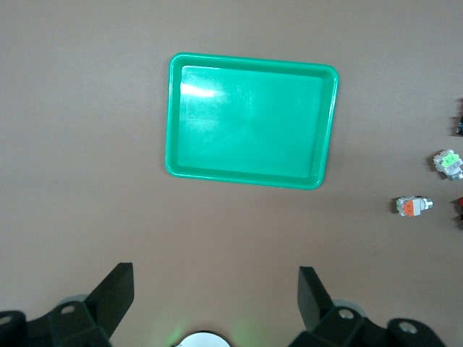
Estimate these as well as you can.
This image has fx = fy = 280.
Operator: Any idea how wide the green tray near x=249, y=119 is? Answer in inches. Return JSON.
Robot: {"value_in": 13.2}
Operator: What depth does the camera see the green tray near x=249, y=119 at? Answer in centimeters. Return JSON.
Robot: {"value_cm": 59.4}
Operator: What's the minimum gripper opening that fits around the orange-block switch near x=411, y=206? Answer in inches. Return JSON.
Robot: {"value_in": 1.6}
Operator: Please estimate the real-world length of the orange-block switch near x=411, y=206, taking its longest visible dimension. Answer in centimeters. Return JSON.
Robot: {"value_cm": 7.3}
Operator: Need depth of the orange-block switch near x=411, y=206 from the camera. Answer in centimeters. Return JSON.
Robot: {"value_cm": 59.0}
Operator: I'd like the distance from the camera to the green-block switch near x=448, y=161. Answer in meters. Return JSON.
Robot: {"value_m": 0.569}
